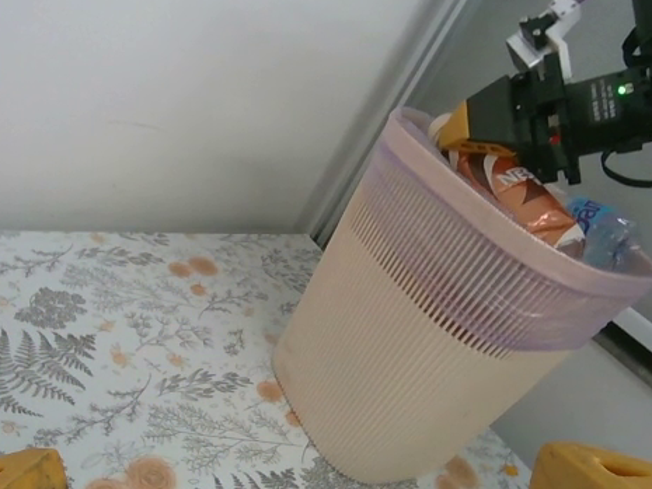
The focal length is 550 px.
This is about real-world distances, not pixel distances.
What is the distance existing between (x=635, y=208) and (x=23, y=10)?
74.3cm

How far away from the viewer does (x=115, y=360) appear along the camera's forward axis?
510 millimetres

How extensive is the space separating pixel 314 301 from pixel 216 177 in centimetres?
33.6

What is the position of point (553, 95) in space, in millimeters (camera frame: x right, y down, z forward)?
(164, -108, 416)

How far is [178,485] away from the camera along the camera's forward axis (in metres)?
0.435

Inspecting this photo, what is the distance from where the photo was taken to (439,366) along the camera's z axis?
475 millimetres

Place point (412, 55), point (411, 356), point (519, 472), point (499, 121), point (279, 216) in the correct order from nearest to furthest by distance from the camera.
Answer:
point (499, 121), point (411, 356), point (519, 472), point (412, 55), point (279, 216)

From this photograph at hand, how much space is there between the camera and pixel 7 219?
63.4cm

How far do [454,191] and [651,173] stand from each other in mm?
432

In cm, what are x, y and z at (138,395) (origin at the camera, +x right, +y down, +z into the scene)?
(-17.2, 13.9, 48.9)

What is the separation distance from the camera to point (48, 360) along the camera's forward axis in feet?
1.543

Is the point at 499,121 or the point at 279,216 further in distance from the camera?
the point at 279,216

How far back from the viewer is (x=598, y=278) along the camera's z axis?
0.422m

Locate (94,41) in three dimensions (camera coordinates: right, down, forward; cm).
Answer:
(-24.4, -21.5, 57.3)

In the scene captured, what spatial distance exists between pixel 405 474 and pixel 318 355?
0.156 metres

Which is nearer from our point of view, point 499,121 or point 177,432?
point 499,121

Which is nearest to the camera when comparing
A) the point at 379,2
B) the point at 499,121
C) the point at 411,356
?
the point at 499,121

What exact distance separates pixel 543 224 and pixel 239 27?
44.0 centimetres

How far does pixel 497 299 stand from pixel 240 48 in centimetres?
45.8

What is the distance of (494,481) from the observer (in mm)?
651

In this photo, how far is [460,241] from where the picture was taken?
16.84 inches

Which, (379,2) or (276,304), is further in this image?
(379,2)

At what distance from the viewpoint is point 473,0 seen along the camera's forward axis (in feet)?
2.755
